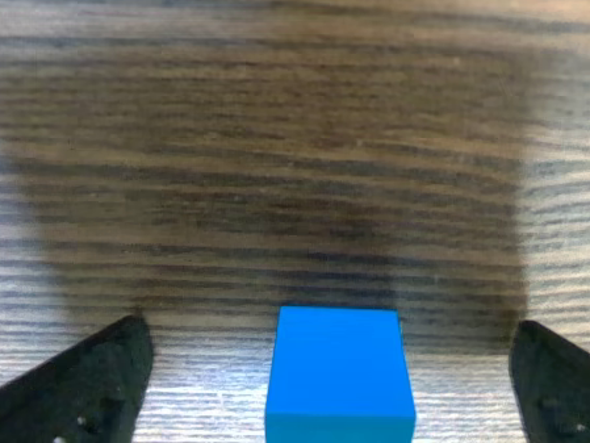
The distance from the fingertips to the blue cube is 2.6 cm.
